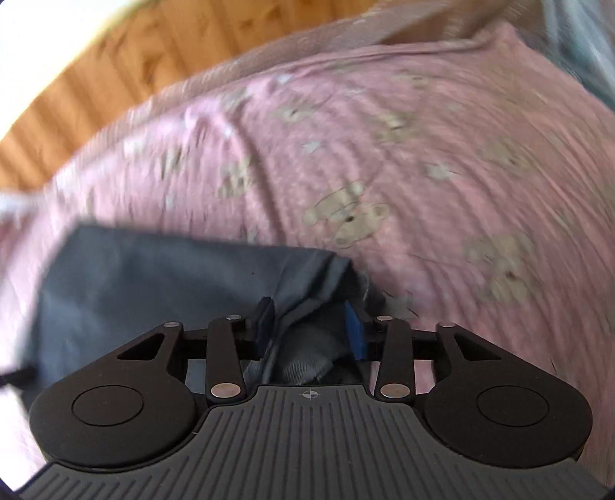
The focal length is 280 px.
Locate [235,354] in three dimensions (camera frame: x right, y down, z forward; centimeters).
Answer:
(-2.0, 2.9, 7.3)

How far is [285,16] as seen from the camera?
0.296m

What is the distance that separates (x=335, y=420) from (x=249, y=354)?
4.5cm

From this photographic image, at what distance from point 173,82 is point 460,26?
41.6 centimetres

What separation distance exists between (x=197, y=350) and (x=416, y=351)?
0.069 metres

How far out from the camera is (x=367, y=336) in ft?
0.290

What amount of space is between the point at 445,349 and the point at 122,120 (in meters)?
0.440

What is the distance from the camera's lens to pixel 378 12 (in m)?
0.287

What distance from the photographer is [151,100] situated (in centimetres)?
31.7

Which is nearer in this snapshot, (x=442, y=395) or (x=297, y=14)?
(x=442, y=395)

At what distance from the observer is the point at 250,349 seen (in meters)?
0.088

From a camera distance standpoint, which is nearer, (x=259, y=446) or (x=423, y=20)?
(x=259, y=446)

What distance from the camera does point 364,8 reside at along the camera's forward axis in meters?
0.294

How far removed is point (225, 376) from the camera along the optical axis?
0.207 ft

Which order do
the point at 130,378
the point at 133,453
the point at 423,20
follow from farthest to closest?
the point at 423,20 > the point at 130,378 > the point at 133,453

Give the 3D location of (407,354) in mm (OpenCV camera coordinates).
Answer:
(27, 30, 72)

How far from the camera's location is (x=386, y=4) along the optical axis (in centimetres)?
28.4

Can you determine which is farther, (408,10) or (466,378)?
(408,10)

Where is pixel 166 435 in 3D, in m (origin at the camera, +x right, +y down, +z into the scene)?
(-0.028, 0.037, 0.042)

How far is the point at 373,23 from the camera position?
0.951 ft

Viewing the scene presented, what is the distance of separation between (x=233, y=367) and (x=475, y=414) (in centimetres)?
5.9

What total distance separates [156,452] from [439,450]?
0.172 feet

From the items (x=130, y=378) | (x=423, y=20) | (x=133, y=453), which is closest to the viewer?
(x=133, y=453)
